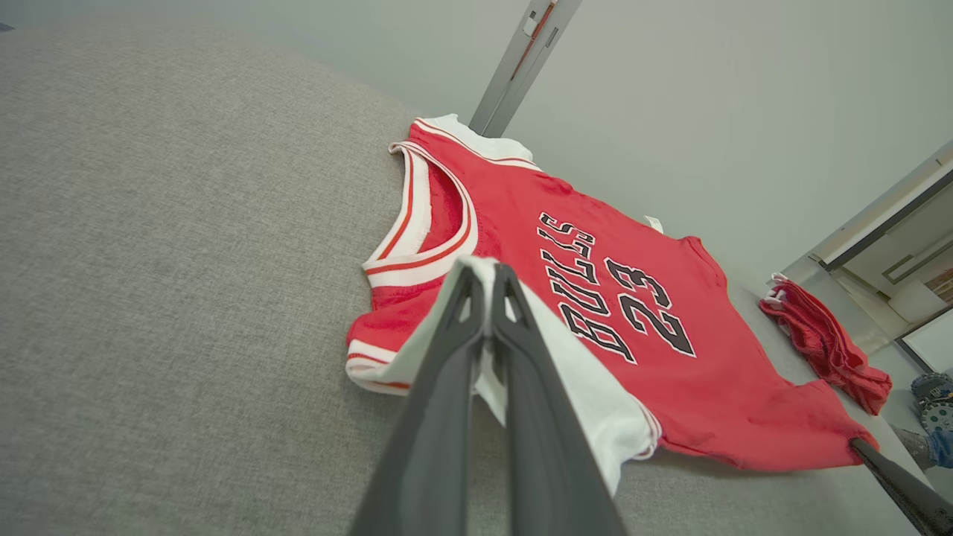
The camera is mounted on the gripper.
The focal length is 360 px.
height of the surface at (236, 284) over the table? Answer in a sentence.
Its height is 0.0 inches.
